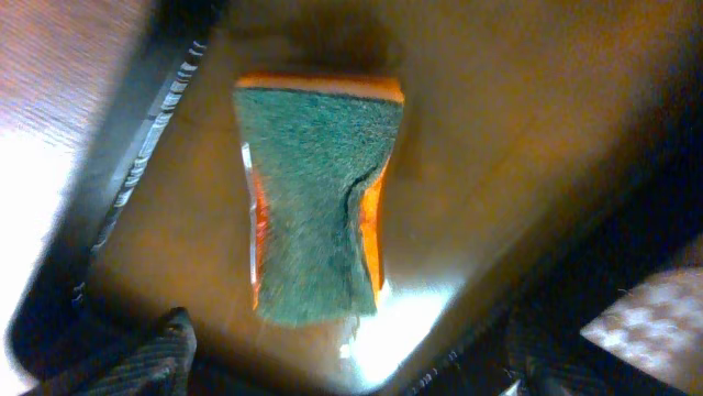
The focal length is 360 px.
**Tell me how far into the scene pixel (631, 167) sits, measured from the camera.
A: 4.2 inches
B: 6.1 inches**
B

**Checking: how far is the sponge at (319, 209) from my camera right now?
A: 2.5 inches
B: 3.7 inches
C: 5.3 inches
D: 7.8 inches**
C

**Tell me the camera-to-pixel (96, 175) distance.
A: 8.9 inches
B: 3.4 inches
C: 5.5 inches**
C

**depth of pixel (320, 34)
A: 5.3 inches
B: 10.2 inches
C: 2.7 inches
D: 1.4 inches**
A

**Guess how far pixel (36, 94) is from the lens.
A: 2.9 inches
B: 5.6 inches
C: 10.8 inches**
B

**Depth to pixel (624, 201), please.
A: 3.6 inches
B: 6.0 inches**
B

